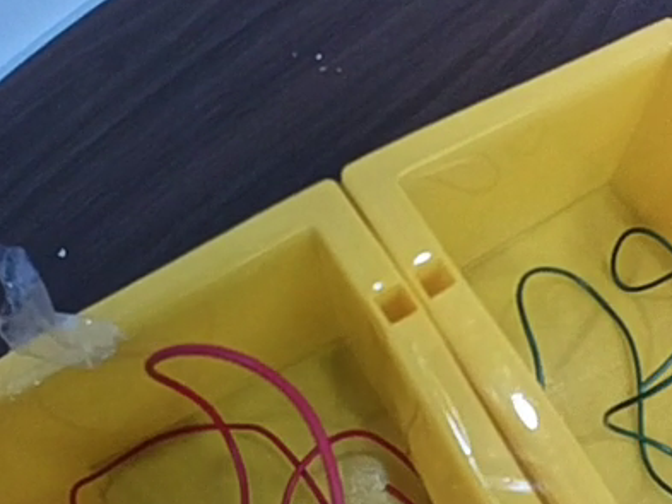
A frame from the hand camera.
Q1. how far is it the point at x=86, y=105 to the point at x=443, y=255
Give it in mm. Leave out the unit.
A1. 216

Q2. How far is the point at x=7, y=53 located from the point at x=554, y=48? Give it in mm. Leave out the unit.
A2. 307

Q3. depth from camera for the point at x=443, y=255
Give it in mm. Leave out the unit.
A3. 119

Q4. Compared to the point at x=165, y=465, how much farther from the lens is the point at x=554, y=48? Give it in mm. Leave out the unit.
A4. 70

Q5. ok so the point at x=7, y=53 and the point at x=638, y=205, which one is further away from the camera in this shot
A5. point at x=7, y=53

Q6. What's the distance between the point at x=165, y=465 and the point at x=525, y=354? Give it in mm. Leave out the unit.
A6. 126

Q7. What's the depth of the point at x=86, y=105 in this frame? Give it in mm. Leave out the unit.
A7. 260

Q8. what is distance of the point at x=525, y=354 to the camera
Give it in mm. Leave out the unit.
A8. 183

